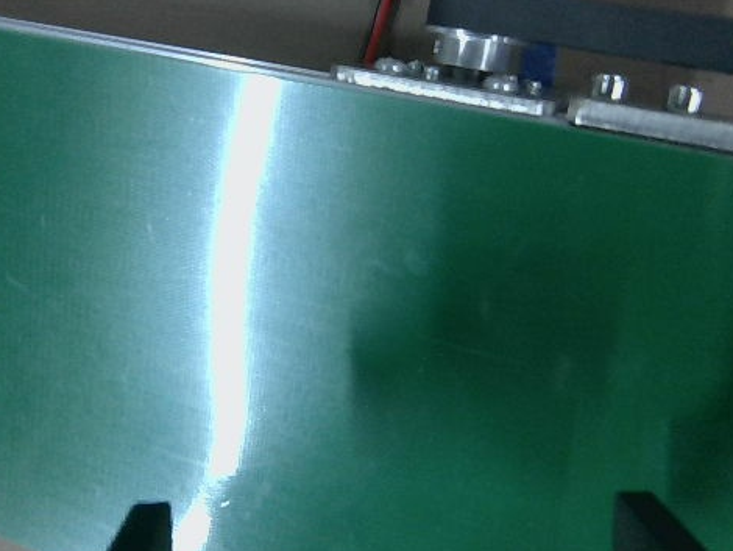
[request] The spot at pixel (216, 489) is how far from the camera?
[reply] 19.0 centimeters
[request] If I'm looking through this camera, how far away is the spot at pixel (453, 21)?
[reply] 16.7 centimeters
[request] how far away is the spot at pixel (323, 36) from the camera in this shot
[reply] 22.2 centimeters
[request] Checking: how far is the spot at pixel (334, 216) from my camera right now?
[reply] 16.2 centimeters
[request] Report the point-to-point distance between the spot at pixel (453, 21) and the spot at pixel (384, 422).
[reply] 9.6 centimeters
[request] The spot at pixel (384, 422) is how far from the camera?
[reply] 17.2 centimeters
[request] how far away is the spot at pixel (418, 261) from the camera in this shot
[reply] 15.9 centimeters
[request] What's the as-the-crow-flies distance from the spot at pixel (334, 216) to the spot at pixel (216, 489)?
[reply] 8.1 centimeters
